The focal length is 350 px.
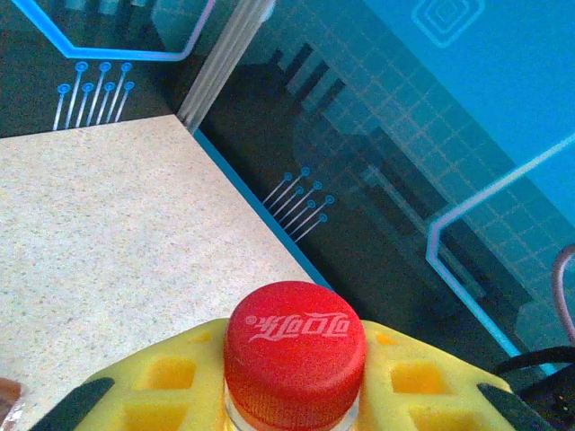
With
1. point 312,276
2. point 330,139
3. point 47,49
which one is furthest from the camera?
point 312,276

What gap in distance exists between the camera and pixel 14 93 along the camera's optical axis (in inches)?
18.05

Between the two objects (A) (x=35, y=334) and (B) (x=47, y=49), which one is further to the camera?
(B) (x=47, y=49)

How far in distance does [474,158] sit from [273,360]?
1.819 feet

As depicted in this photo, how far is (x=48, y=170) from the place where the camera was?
1.680 feet

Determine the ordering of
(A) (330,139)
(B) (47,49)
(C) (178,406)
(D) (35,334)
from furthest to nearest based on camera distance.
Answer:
(A) (330,139), (B) (47,49), (D) (35,334), (C) (178,406)

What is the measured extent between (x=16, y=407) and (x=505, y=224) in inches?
26.09

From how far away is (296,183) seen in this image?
2.331 ft

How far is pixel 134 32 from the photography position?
0.512 metres

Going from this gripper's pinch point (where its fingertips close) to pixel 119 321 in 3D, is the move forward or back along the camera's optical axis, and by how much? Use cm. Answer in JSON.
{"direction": "forward", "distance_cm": 35.9}

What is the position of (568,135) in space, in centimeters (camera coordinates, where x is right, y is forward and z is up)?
(37.6, 46.3, 10.7)

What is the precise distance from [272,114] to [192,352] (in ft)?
2.142

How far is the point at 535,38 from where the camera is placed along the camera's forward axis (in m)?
0.447

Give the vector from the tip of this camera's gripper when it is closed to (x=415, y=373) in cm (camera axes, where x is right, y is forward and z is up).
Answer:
(2.4, -2.3, 0.2)

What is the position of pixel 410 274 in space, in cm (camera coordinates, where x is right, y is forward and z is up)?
(22.8, 64.9, -11.0)

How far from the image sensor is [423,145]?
56.2cm

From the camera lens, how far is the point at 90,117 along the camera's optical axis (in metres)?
0.588

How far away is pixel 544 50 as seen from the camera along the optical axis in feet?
1.465

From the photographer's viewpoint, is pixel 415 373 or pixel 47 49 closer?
pixel 415 373

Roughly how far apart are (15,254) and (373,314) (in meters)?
0.611

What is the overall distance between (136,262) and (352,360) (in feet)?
1.640

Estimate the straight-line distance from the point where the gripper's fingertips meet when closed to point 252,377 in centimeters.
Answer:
2.6

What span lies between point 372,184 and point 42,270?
51.4cm

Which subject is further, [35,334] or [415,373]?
[35,334]

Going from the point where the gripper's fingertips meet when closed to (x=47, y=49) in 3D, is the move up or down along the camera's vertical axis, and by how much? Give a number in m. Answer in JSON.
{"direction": "up", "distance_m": 0.245}

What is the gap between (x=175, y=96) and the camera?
27.95 inches

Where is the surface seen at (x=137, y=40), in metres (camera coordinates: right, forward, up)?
(-0.229, 0.528, 0.265)
